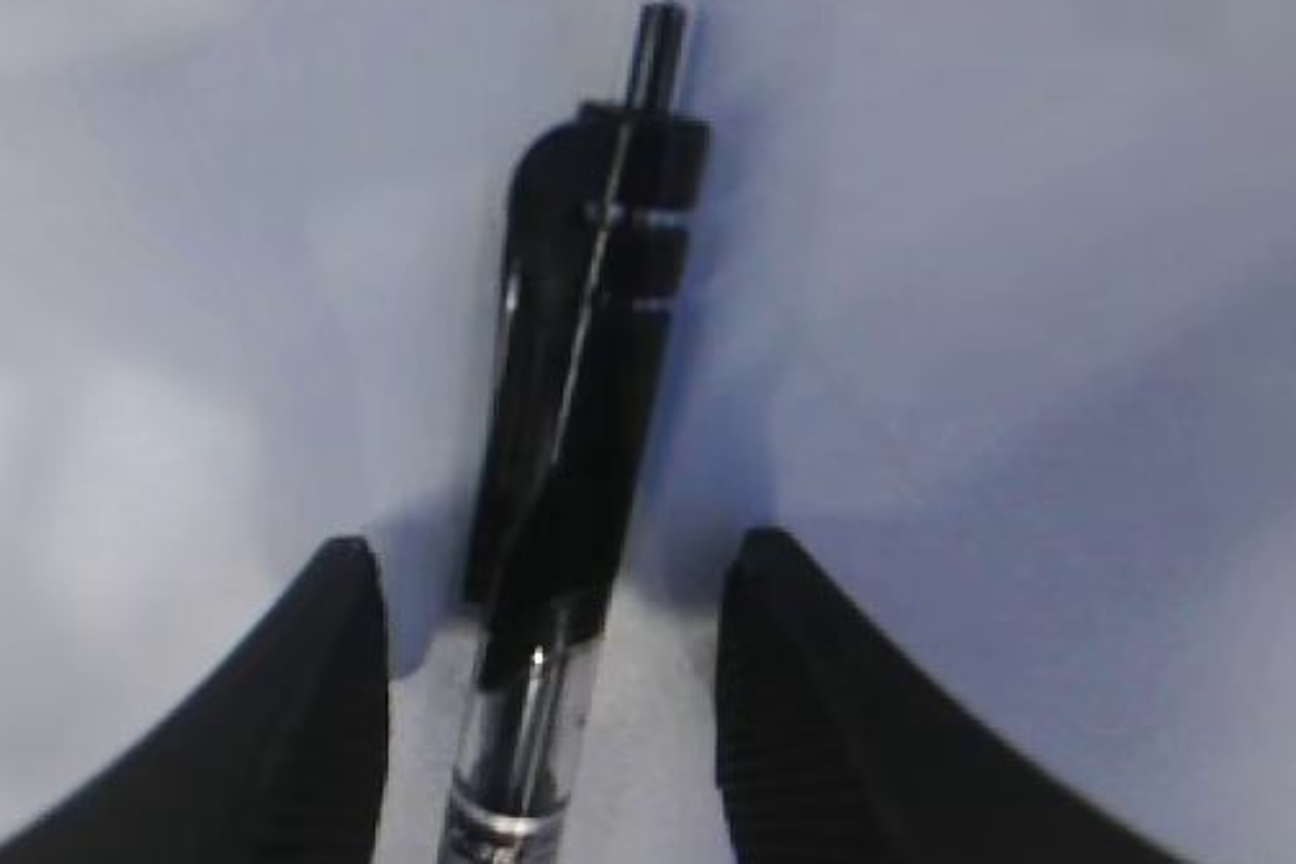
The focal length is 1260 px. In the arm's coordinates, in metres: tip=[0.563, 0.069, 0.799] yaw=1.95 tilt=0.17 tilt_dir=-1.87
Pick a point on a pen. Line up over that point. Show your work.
Pen: pixel (577, 407)
Spot straight below the gripper: (543, 570)
Gap right in the image ≈ 0.003 m
Gap up in the image ≈ 0.019 m
Image right, in the arm's axes = (cos(yaw), sin(yaw)) = (cos(1.95), sin(1.95)) = (-0.370, 0.929)
Image up, in the arm's axes = (-sin(yaw), cos(yaw)) = (-0.929, -0.370)
Move = gap right * image right + gap up * image up = 0.003 * (-0.370, 0.929) + 0.019 * (-0.929, -0.370) = (-0.019, -0.004) m
New position = tip + move = (0.563, 0.069) + (-0.019, -0.004) = (0.544, 0.065) m
Distance to move = sqrt((-0.019)^2 + (-0.004)^2) = 0.019 m
Lined up before moving (within 0.02 m)? 0.019 < 0.02, so yes
